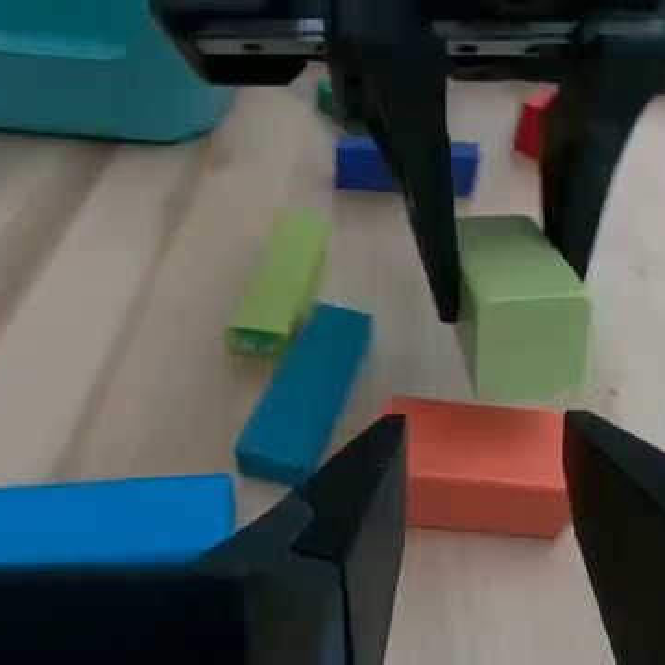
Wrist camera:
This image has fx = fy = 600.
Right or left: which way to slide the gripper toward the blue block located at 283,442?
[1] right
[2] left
2

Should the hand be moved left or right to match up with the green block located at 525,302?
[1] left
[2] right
2

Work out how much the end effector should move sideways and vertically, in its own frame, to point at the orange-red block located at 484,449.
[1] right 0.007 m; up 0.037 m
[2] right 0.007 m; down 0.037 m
2

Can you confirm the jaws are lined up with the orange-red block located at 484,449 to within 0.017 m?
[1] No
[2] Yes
1

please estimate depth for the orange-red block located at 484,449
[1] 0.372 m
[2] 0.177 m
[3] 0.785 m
2

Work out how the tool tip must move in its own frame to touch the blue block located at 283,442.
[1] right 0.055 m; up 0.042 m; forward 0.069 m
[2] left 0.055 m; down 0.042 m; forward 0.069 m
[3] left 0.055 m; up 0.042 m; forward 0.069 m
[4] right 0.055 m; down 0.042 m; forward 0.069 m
2

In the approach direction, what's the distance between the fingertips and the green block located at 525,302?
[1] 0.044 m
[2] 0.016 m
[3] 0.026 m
1

